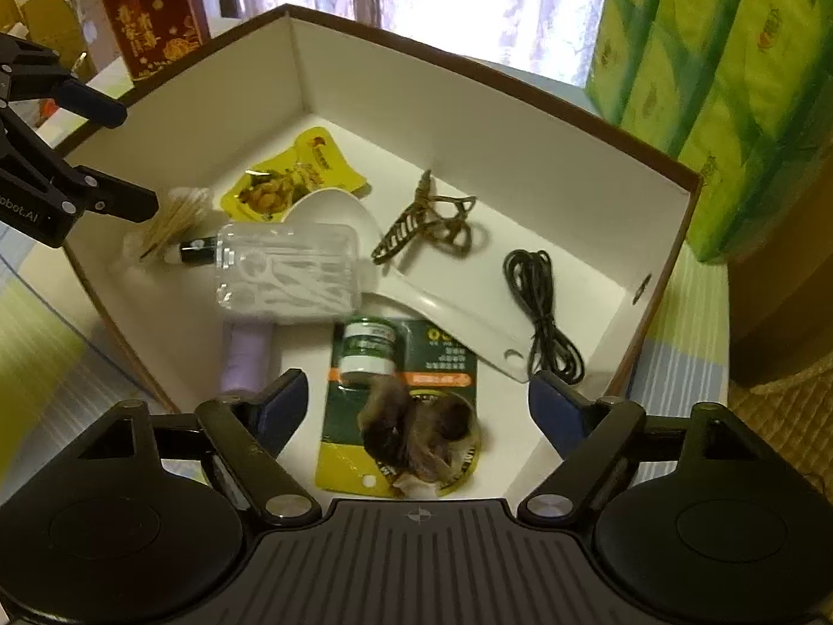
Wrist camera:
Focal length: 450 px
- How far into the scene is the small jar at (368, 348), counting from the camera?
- Roughly 24.9cm.
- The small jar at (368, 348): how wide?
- Roughly 3.0cm.
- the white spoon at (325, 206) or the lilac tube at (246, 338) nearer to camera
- The lilac tube.
